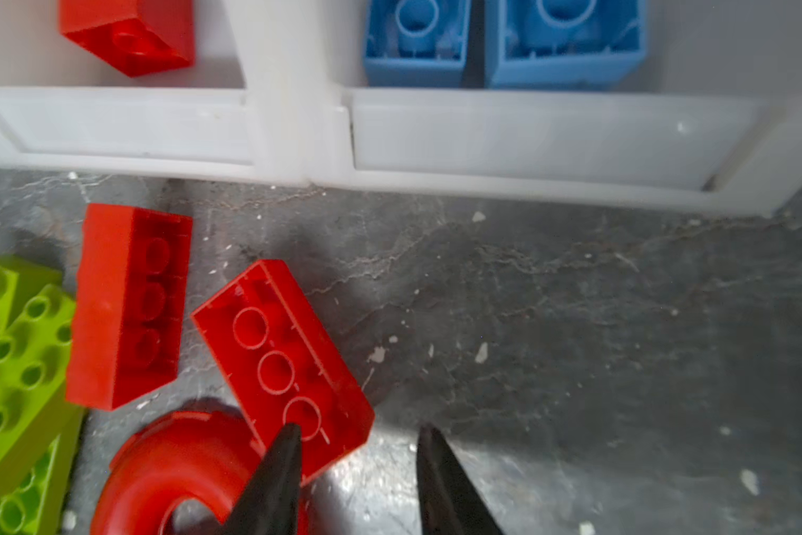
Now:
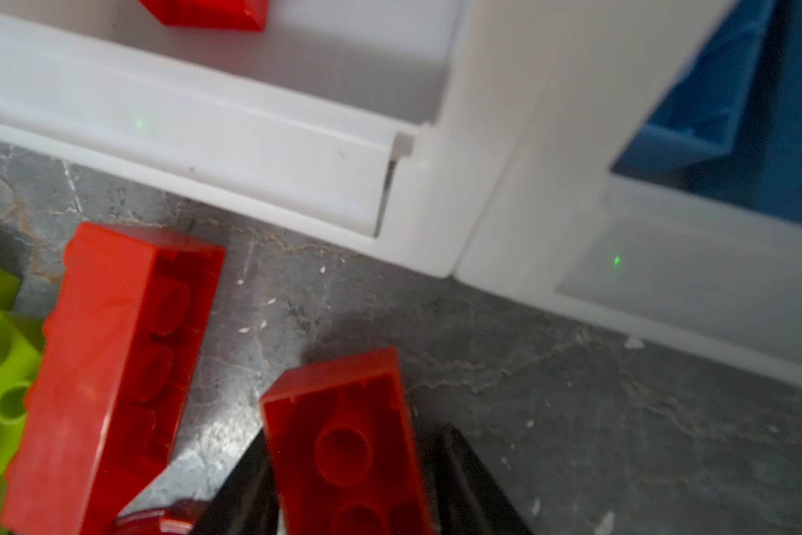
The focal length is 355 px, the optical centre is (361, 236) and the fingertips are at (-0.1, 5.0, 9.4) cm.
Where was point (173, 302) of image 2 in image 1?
[156, 251]
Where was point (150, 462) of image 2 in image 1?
[159, 369]
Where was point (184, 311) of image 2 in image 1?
[167, 260]
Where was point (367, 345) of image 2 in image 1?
[295, 261]
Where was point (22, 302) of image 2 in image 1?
[66, 286]
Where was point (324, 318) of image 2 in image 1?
[265, 250]
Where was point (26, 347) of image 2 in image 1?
[69, 302]
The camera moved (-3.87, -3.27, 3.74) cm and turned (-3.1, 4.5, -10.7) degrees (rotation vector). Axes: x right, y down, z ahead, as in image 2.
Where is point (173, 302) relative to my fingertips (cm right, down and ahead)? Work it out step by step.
In image 1: (156, 251)
Lens distortion: small
With the camera's turn undone = (156, 251) rotated by (3.1, -4.5, 10.7) degrees = (119, 189)
Disparity in y = 189 − 302 = -113 px
Pixels from centre = 189 − 236 = -47 px
Depth = (focal length × move down − pixels from centre × move ahead) ÷ disparity = (355 × (-3.27) − (-47) × 3.74) ÷ (-113) = (-1160.85 − (-175.78)) ÷ (-113) = -985.07 ÷ (-113) = 8.7 cm
Right of the camera = (x − centre x) × depth ÷ focal length = (173 − 361) × 8.7 ÷ 355 = -4.6 cm
Down from the camera = (y − centre y) × depth ÷ focal length = (302 − 236) × 8.7 ÷ 355 = 1.6 cm
From the fingertips = (right, down, depth) − fingertips = (-4.6, 1.6, 8.7) − (-0.1, 5.0, 9.4) = (-4.5, -3.4, -0.7) cm
Would closing now pinch that exact spot? no
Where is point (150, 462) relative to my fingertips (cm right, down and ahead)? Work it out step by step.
In image 1: (159, 369)
Lens distortion: small
With the camera's turn undone = (159, 369) rotated by (3.1, -4.5, 10.7) degrees = (103, 310)
Disparity in y = 310 − 462 = -152 px
Pixels from centre = 310 − 236 = 74 px
Depth = (focal length × move down − pixels from centre × move ahead) ÷ disparity = (355 × (-3.27) − 74 × 3.74) ÷ (-152) = (-1160.85 − 276.76) ÷ (-152) = -1437.61 ÷ (-152) = 9.5 cm
Right of the camera ≈ -5.6 cm
Down from the camera ≈ 5.6 cm
From the fingertips = (right, down, depth) − fingertips = (-5.6, 5.6, 9.5) − (-0.1, 5.0, 9.4) = (-5.5, 0.6, 0.1) cm
Would closing now pinch that exact spot? no
